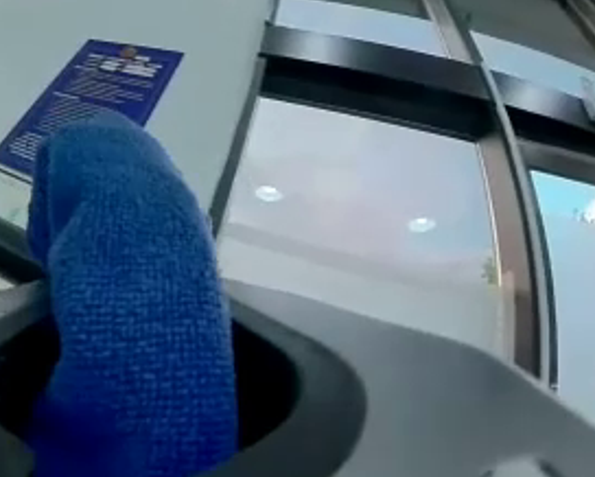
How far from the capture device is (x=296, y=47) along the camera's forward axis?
45.05 inches

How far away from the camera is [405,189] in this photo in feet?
3.710

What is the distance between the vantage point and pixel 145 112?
0.598m

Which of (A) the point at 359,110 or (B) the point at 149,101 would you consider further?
(A) the point at 359,110

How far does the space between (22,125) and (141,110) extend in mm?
279

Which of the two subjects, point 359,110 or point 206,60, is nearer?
point 206,60

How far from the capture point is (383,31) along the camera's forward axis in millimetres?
1569

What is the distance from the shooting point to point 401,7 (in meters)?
1.817

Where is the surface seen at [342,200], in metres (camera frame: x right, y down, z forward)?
(0.135, -0.110, 1.060)

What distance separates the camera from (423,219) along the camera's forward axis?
1.097m

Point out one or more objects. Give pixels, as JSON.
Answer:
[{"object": "cloth", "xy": [123, 348]}]

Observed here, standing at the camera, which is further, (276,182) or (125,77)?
(276,182)

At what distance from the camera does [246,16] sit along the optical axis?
80.3 centimetres

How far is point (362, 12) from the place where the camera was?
1.629 m

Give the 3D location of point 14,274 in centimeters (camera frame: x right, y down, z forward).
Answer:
(-11.1, 2.5, 10.8)

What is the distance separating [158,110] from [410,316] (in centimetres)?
81.2

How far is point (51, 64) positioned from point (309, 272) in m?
0.884

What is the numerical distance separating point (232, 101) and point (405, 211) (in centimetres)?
65.9
